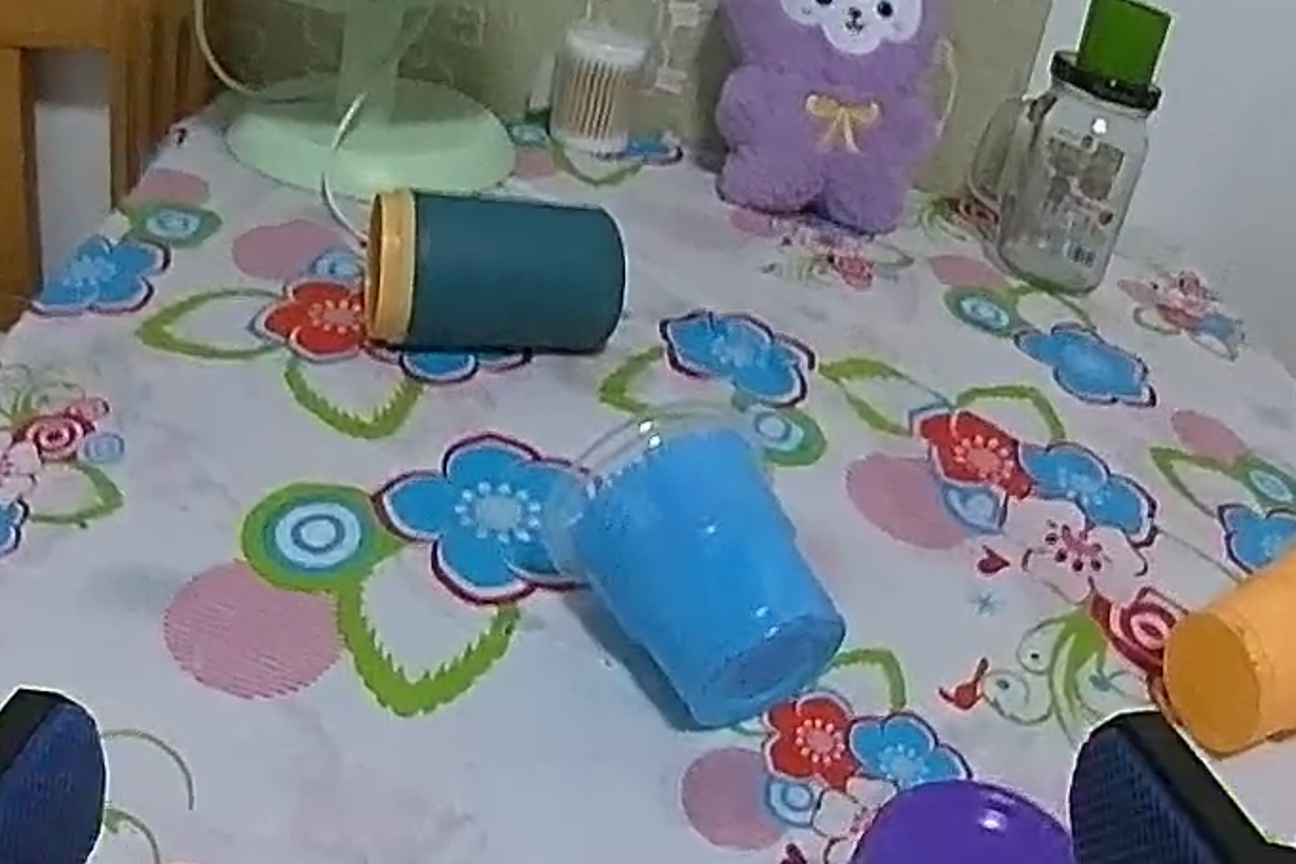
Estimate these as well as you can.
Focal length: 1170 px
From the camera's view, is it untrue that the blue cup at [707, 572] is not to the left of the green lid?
yes
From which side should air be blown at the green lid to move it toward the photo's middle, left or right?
right
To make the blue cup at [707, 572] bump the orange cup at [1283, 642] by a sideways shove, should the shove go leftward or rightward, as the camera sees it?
rightward
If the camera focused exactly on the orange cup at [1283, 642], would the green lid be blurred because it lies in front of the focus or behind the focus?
behind the focus
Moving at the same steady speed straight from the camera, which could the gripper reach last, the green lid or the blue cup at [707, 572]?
the green lid
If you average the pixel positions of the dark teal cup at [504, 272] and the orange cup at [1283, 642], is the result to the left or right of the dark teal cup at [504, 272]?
right
